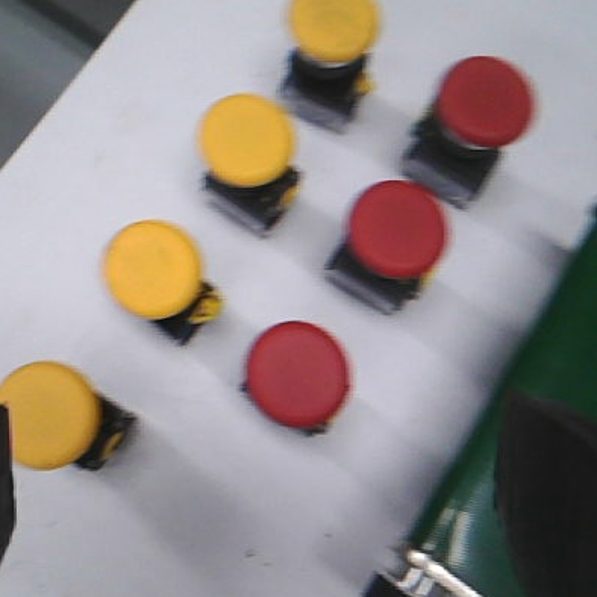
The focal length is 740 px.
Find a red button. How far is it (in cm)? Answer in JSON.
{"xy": [297, 365], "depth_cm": 26.5}
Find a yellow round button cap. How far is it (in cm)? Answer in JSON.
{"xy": [152, 259], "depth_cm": 27.6}
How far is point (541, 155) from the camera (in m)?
0.361
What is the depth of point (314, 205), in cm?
35.7
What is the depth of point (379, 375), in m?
0.337
